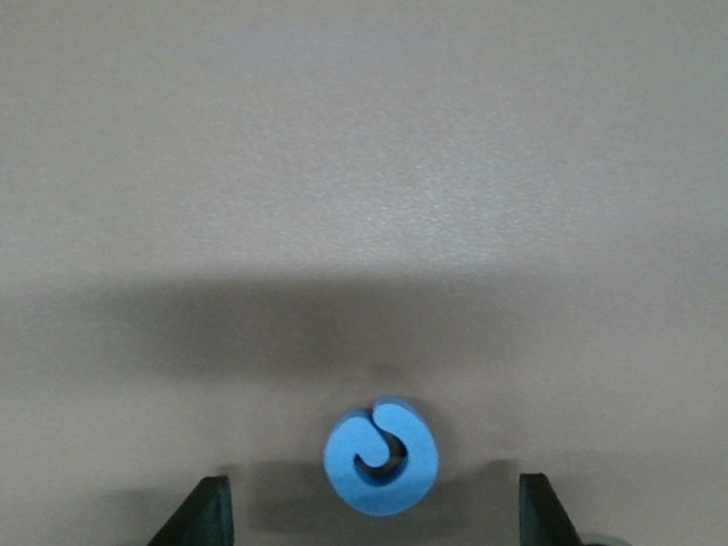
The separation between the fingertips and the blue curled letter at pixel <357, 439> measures 0.026 m.
